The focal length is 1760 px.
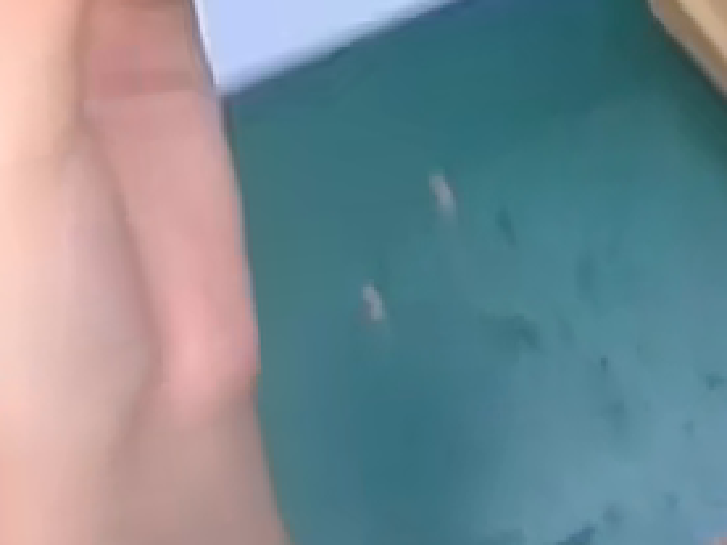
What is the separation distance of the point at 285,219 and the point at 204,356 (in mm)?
231

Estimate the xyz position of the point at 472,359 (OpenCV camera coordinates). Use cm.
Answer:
(3.2, 2.6, 52.3)

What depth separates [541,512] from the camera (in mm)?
512

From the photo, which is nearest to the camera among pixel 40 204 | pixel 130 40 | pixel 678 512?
pixel 40 204

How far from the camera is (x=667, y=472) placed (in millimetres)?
508

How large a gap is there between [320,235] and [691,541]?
14.1 centimetres

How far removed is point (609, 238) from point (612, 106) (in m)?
0.040

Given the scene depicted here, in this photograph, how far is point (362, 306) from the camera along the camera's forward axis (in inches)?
20.76

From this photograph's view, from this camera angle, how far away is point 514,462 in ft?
1.696

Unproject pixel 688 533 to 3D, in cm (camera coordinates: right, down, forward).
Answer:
(9.3, 7.5, 50.1)

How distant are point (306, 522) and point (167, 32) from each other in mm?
247

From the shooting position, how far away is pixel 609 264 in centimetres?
52.1

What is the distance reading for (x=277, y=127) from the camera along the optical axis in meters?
0.533

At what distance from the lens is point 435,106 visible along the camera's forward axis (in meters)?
0.535

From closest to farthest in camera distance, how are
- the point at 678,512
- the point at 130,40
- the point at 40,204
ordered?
the point at 40,204
the point at 130,40
the point at 678,512

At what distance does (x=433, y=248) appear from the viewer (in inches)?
20.82

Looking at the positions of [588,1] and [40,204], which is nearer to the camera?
[40,204]

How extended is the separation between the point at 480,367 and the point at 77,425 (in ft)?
0.821

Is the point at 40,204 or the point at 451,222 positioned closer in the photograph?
the point at 40,204

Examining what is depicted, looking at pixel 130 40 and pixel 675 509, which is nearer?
pixel 130 40

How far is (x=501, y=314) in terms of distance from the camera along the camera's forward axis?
1.720ft

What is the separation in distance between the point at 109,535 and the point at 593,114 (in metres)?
0.269

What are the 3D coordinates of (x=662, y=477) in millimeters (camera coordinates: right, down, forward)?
(86, 60, 508)
